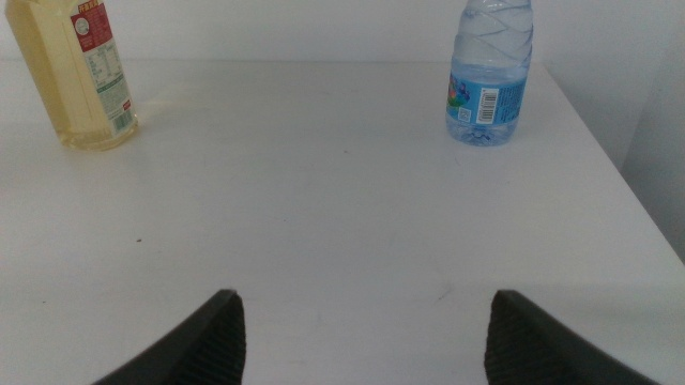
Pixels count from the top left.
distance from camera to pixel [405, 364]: 26 cm
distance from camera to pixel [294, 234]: 35 cm
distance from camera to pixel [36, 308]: 30 cm
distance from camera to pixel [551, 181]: 40 cm
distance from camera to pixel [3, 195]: 39 cm
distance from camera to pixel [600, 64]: 60 cm
